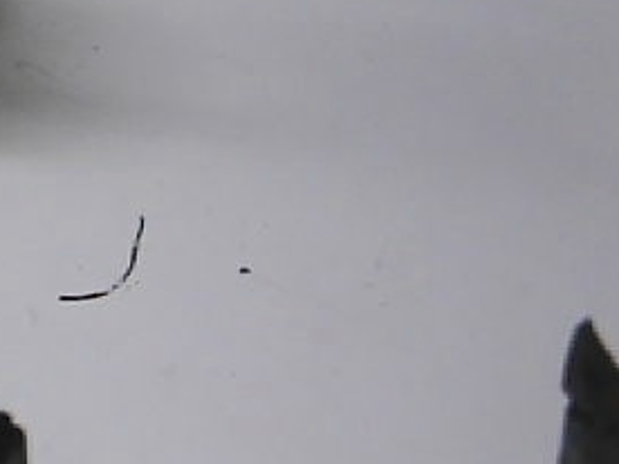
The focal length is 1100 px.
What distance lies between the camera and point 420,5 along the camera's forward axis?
0.387m

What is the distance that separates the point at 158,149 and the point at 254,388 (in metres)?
0.086

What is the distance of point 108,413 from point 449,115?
147 mm

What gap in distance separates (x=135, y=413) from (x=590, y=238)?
0.151 m

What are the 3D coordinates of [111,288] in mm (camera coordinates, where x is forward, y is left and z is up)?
(336, 61, -17)

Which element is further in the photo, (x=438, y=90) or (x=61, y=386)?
(x=438, y=90)

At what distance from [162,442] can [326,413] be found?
48 mm

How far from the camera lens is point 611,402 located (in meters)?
0.105

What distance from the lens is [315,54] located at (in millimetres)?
375

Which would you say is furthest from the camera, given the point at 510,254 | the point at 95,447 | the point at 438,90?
the point at 438,90

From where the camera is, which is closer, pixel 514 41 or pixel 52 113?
pixel 52 113

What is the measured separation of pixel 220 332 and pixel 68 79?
4.05 inches

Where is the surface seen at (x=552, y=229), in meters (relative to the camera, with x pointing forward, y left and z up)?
(0.353, -0.077, 0.001)

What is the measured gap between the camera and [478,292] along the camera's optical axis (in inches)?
13.51

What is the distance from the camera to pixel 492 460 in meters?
0.322

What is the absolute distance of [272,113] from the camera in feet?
1.197

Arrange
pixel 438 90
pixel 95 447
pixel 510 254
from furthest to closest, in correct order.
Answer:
pixel 438 90
pixel 510 254
pixel 95 447

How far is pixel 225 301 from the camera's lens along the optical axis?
0.337 m

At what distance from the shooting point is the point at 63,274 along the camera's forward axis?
337 mm

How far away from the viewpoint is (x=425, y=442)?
323 mm

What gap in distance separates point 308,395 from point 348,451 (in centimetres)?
2.0

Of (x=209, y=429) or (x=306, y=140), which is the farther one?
(x=306, y=140)

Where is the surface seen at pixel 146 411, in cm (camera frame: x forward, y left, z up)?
(32.1, 4.7, -5.2)
